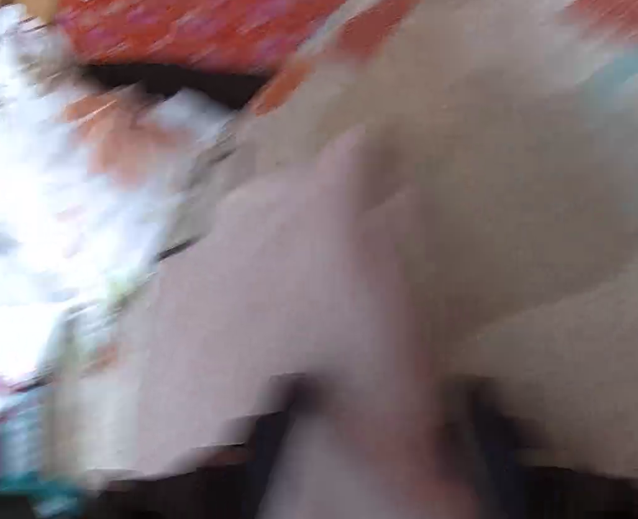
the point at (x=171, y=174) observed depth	16.1in
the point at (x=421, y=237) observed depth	6.0in
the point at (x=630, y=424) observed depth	2.8in
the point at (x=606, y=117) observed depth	4.1in
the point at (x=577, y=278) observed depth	3.9in
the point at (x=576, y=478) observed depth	2.1in
